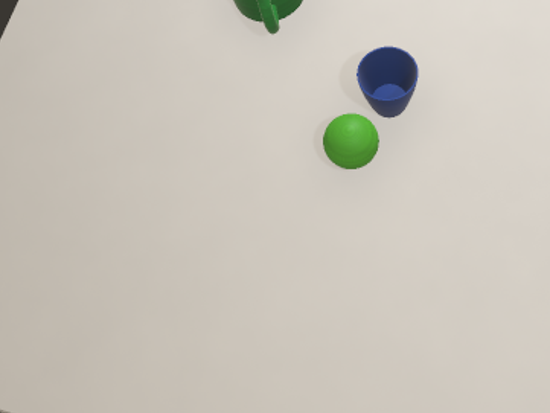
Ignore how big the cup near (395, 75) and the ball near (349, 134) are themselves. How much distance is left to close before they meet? 1 centimetre
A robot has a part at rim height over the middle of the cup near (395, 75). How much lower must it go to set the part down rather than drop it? 4 centimetres
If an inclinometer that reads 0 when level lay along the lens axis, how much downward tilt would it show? 69°
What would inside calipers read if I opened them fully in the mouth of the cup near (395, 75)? 4 centimetres
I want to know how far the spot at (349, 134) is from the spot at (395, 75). 8 centimetres
